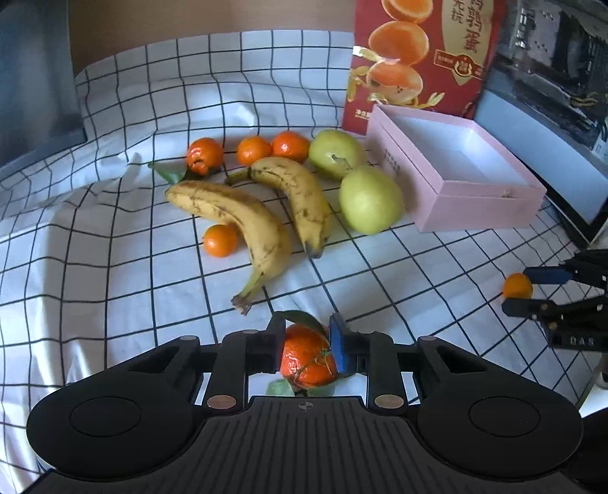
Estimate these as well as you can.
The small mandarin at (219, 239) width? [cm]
3.0
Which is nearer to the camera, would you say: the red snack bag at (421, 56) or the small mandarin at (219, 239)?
small mandarin
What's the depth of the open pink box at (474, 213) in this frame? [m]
0.275
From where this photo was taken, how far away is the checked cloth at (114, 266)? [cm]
23.0
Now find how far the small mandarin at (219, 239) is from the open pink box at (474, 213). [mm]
266
